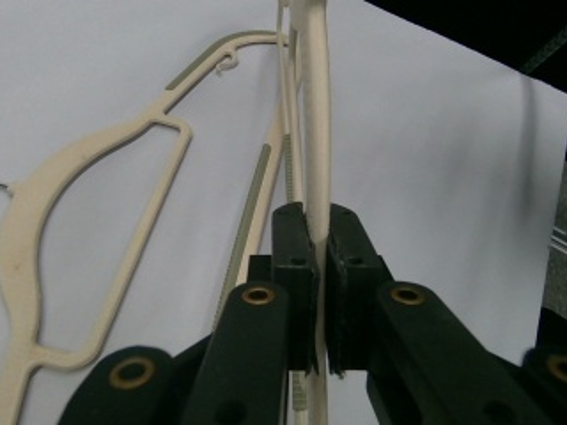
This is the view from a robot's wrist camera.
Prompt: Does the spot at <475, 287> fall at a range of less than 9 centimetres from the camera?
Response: No.

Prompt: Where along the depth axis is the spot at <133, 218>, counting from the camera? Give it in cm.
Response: 19.8 centimetres.

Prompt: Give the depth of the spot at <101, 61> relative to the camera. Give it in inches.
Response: 10.3 inches.

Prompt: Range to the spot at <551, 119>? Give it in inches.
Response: 13.2 inches.

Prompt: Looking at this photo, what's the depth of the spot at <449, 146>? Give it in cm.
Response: 28.6 centimetres.

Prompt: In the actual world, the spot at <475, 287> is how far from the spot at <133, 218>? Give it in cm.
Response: 19.2 centimetres.

